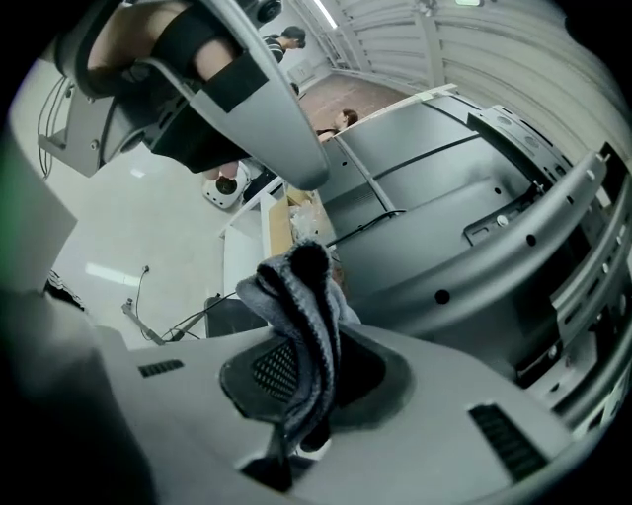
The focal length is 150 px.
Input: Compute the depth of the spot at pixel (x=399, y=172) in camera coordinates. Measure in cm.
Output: 26.3 cm
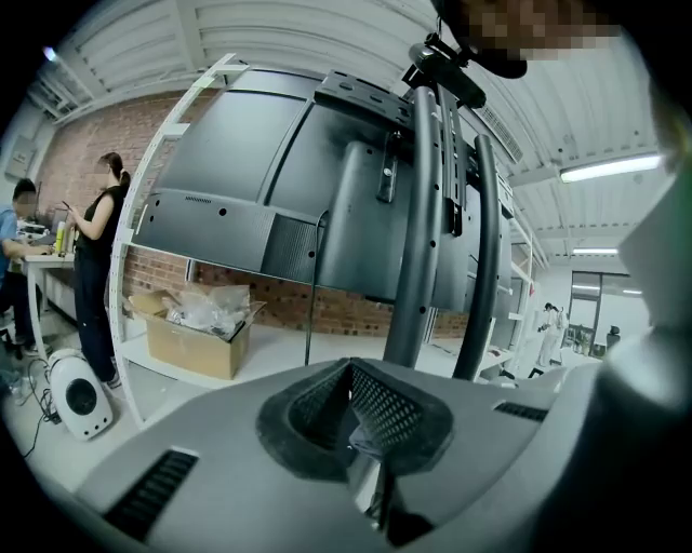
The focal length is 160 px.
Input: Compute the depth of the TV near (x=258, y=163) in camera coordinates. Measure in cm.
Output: 24.9 cm
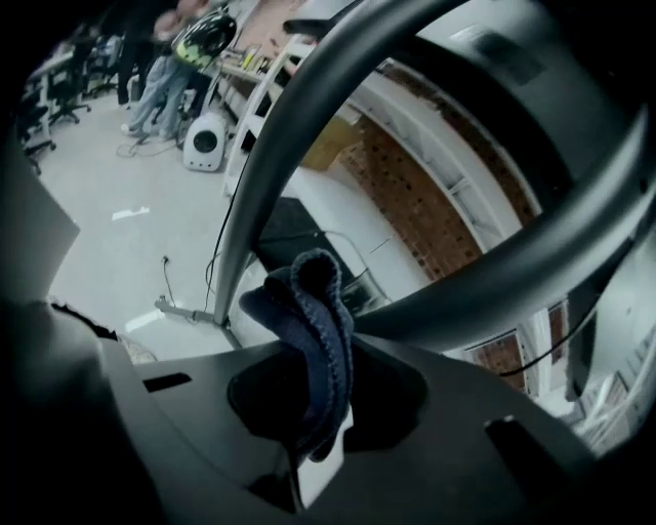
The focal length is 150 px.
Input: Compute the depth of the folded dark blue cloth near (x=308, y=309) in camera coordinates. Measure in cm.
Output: 7.6 cm
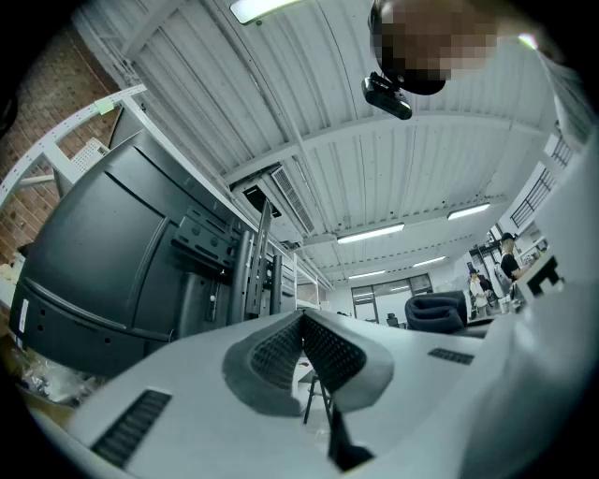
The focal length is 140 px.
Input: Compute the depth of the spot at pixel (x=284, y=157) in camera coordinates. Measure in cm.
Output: 137.8 cm
